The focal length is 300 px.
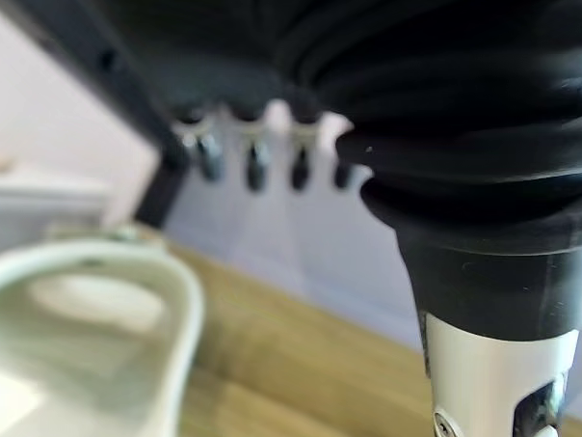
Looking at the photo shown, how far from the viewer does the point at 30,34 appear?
0.157 m

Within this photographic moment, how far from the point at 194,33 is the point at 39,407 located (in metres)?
0.234

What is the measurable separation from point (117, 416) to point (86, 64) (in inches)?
8.41

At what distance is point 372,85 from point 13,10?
6.91 inches

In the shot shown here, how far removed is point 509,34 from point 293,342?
25.3 cm

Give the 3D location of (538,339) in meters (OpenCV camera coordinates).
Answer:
(0.063, 0.031, 0.075)

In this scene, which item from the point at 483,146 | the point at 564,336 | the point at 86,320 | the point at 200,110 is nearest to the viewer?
the point at 483,146

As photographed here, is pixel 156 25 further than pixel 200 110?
No

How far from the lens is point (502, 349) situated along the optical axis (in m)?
0.080

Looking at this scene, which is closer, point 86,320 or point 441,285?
point 441,285

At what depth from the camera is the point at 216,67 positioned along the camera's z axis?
85mm

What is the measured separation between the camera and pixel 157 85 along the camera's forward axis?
92 mm

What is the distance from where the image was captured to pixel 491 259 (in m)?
0.071

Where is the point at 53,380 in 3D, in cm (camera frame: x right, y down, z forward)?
(-15.7, 10.7, 19.2)

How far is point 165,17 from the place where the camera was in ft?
0.240

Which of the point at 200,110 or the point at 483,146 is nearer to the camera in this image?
the point at 483,146

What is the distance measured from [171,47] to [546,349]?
12.5 cm

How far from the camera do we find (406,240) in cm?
8.2

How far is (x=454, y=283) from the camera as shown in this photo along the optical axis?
0.079 m

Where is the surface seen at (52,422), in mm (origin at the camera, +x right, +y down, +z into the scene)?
(-146, 124, 175)

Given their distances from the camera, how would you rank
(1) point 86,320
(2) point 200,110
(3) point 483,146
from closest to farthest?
(3) point 483,146 < (2) point 200,110 < (1) point 86,320

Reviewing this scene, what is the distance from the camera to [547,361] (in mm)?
78
